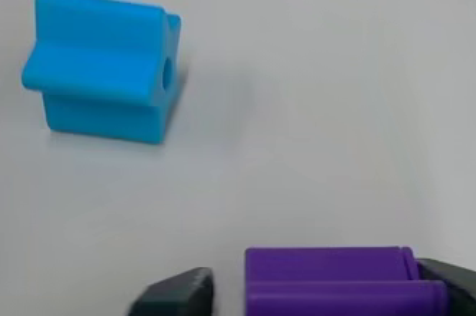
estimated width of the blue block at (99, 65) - 3.5 cm.
